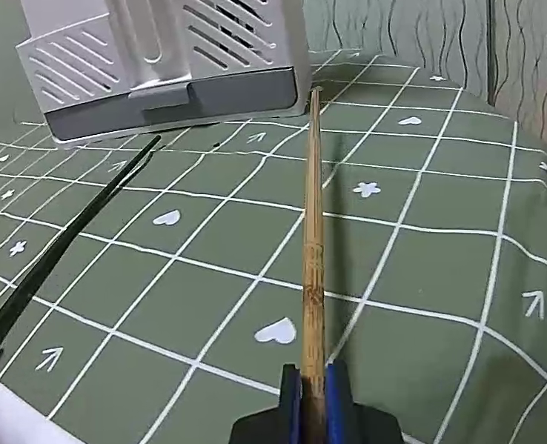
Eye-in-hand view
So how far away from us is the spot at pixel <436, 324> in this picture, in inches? Roughly 7.2 inches.
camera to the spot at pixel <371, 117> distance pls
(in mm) About 364 millimeters from the camera.
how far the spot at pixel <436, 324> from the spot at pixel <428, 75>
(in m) It's about 0.335 meters.
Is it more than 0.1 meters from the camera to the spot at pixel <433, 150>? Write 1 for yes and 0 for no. 1
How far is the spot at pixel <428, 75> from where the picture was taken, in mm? Its depth is about 437 millimeters.
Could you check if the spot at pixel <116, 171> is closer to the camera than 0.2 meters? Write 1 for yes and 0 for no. 0
